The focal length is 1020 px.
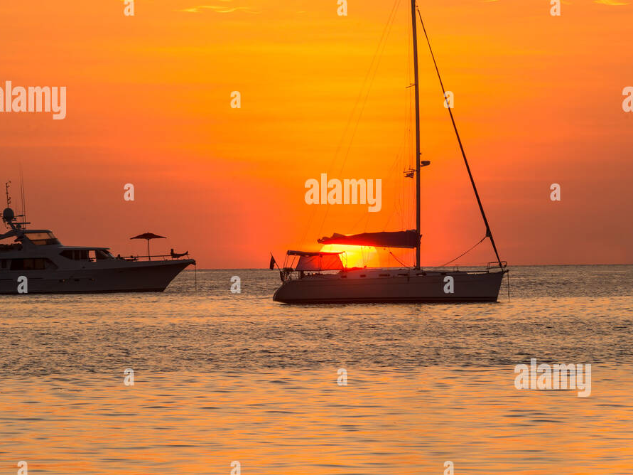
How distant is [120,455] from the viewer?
58.3ft

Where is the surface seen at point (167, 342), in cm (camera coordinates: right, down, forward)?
(-744, 523, 5106)

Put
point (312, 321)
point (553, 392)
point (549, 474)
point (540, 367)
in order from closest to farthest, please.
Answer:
point (549, 474), point (553, 392), point (540, 367), point (312, 321)

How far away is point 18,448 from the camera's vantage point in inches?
730

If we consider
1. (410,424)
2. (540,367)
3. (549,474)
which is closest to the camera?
(549,474)

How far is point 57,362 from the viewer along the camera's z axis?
39.4 m

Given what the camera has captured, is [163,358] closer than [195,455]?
No

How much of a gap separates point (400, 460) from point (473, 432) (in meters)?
3.29

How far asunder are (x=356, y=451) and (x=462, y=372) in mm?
15737

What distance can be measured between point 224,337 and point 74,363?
16.3 meters

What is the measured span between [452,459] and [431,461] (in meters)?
0.37

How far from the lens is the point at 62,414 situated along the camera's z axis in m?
23.7

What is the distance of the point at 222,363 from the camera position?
38.5 m

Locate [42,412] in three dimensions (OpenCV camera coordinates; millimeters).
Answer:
(-6388, 4076, 24004)

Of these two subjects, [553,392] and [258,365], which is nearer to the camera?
[553,392]

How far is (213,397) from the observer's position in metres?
27.2

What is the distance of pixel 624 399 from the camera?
2540cm

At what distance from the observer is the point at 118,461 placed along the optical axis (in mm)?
17229

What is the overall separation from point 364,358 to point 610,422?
18.9 metres

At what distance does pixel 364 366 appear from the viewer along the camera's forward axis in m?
36.2

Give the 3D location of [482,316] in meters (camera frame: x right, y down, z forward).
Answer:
(11.84, 5.62, 72.53)

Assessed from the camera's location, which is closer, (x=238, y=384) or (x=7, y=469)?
(x=7, y=469)

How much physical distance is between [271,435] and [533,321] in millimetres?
51336
